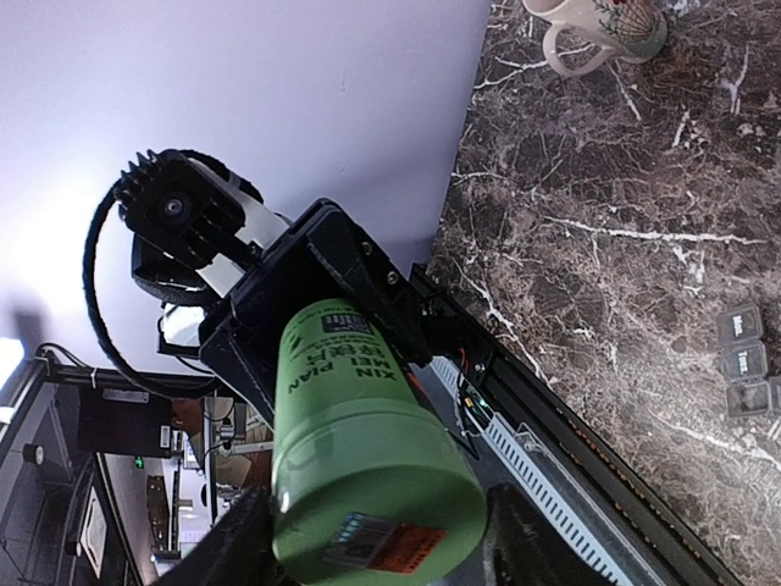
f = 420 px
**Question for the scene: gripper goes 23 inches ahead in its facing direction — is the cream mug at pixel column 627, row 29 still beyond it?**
No

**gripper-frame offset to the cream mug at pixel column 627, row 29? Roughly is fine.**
Move 9 inches to the right, 7 inches up and 12 inches forward.

